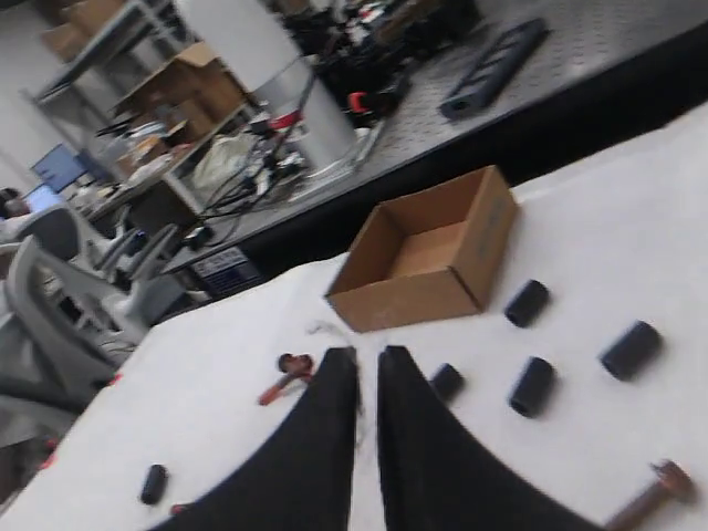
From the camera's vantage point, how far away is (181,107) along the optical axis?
3648 mm

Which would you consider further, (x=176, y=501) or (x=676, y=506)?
(x=176, y=501)

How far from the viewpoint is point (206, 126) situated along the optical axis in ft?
12.24

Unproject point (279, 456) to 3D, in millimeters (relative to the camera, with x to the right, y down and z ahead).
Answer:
(-11, 30, 75)

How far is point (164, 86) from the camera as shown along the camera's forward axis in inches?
147.05

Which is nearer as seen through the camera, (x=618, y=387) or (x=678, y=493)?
(x=678, y=493)

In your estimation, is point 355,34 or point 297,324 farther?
point 355,34

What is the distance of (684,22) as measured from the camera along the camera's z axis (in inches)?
19.61

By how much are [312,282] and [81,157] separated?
3.92 meters

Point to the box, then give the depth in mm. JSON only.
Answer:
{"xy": [426, 260], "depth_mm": 550}

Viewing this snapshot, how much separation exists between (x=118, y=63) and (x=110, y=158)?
5.351 ft

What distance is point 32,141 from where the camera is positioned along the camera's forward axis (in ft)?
14.15

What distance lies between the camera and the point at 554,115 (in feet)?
1.85

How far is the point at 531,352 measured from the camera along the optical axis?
0.37m

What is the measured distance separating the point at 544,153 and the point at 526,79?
0.10 m

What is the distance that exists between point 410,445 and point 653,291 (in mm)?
328

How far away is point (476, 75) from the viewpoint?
0.68 meters

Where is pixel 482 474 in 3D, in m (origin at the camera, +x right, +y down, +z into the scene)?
(0.016, 0.031, 0.072)
